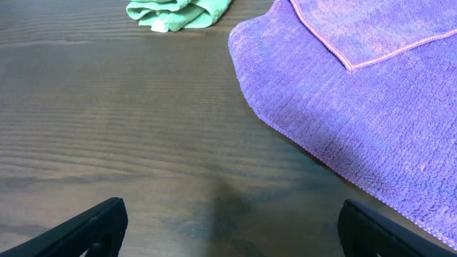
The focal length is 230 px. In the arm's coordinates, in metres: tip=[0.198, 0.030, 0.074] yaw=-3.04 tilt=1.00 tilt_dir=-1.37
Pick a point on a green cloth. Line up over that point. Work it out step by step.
Green cloth: pixel (172, 15)
Where the gripper would land: (244, 235)
Offset right in the picture ≈ -0.082 m
Offset up in the picture ≈ 0.245 m
Picture right, in the arm's axes = (cos(yaw), sin(yaw)) = (cos(-3.04), sin(-3.04)) = (-0.995, -0.101)
Picture up, in the arm's axes = (-sin(yaw), cos(yaw)) = (0.101, -0.995)
Move = offset right * picture right + offset up * picture up = -0.082 * (-0.995, -0.101) + 0.245 * (0.101, -0.995) = (0.106, -0.235) m
New position = tip + move = (0.198, 0.030) + (0.106, -0.235) = (0.304, -0.205) m
Length of the move = sqrt(0.106^2 + (-0.235)^2) = 0.258 m
Lined up before the move (within 0.02 m)? 0.258 >= 0.02, so no
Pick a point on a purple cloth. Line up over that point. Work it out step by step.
Purple cloth: pixel (368, 118)
Where the gripper would land: (244, 235)
Offset right in the picture ≈ 0.109 m
Offset up in the picture ≈ 0.091 m
Picture right, in the arm's axes = (cos(yaw), sin(yaw)) = (cos(-3.04), sin(-3.04)) = (-0.995, -0.101)
Picture up, in the arm's axes = (-sin(yaw), cos(yaw)) = (0.101, -0.995)
Move = offset right * picture right + offset up * picture up = 0.109 * (-0.995, -0.101) + 0.091 * (0.101, -0.995) = (-0.099, -0.102) m
New position = tip + move = (0.198, 0.030) + (-0.099, -0.102) = (0.099, -0.072) m
Length of the move = sqrt((-0.099)^2 + (-0.102)^2) = 0.142 m
Lined up before the move (within 0.02 m)? 0.142 >= 0.02, so no
